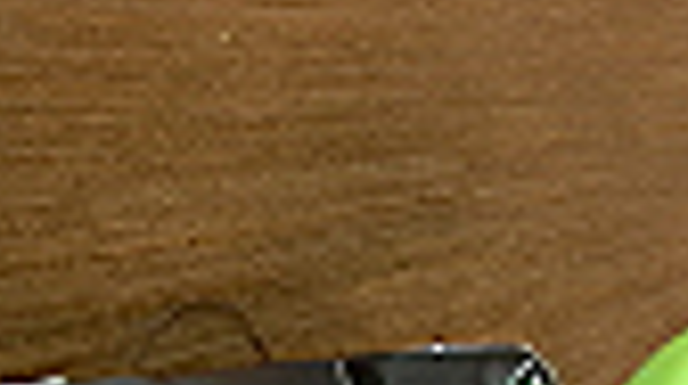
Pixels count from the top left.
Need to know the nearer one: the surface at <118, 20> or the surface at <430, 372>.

The closer one is the surface at <430, 372>.

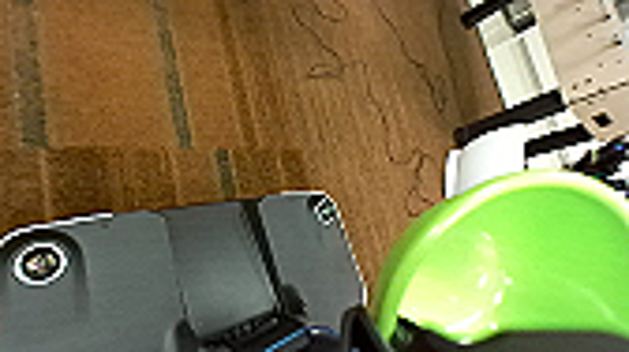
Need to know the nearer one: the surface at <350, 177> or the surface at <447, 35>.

The closer one is the surface at <350, 177>.

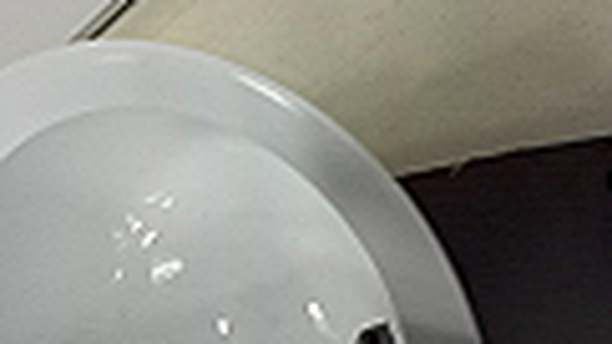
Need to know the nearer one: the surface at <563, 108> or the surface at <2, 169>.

The closer one is the surface at <2, 169>.

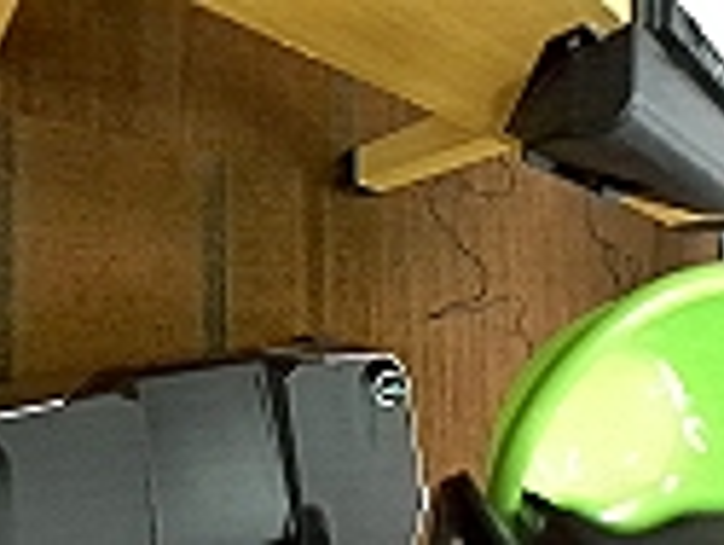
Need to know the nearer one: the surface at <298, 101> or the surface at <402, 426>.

The closer one is the surface at <402, 426>.

